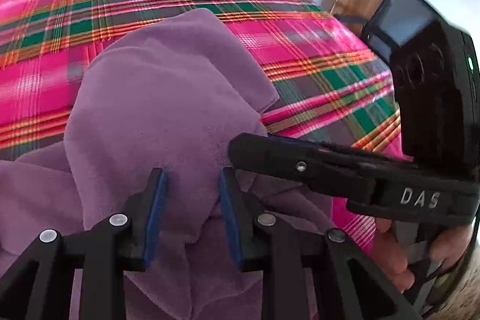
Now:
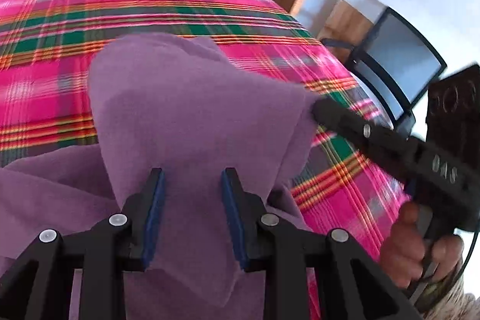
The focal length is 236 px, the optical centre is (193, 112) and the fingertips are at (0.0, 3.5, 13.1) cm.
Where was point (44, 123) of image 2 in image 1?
[55, 114]
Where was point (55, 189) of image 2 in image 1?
[66, 179]
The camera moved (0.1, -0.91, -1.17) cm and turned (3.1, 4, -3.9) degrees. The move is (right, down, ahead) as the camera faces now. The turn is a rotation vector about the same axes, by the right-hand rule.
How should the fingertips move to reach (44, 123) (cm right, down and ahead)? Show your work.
In image 1: (55, 114)
Lens distortion: too large to triangulate
Estimated depth ≈ 21.3 cm
Right of the camera ≈ -15.7 cm
Down from the camera ≈ 1.2 cm
From the fingertips = (right, down, depth) − fingertips = (-15.7, 1.2, 21.3) − (0.0, 3.5, 13.1) = (-15.7, -2.3, 8.2) cm
Would closing now pinch that exact spot? no
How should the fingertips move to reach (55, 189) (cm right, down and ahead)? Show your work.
In image 1: (66, 179)
Lens distortion: too large to triangulate
Estimated depth ≈ 13.8 cm
Right of the camera ≈ -9.6 cm
Down from the camera ≈ 5.4 cm
From the fingertips = (right, down, depth) − fingertips = (-9.6, 5.4, 13.8) − (0.0, 3.5, 13.1) = (-9.6, 1.9, 0.7) cm
Would closing now pinch that exact spot? no
